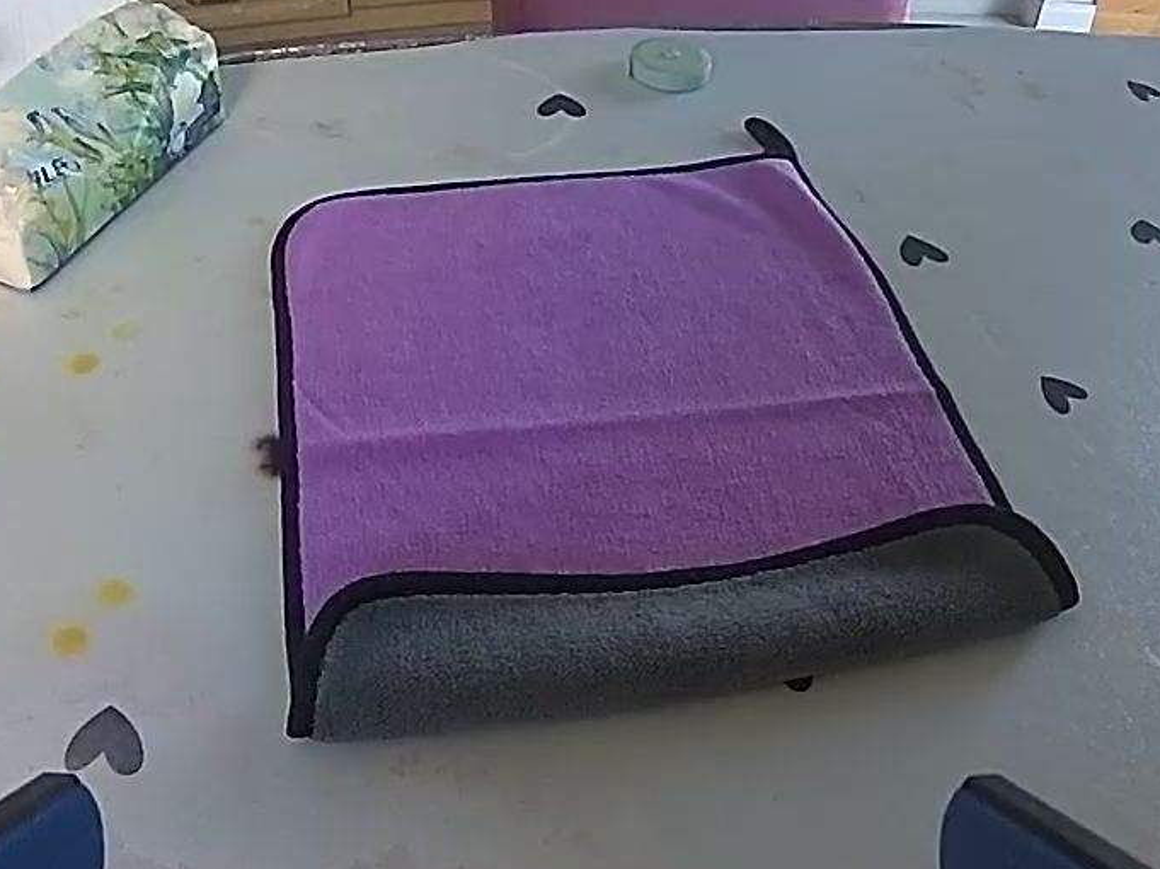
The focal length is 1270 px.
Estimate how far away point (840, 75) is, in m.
0.756
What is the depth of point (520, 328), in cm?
57.1
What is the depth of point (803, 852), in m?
0.402
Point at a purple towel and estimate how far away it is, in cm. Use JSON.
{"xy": [624, 435], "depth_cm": 52.7}
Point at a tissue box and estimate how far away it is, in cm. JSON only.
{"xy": [9, 188], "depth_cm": 54.7}
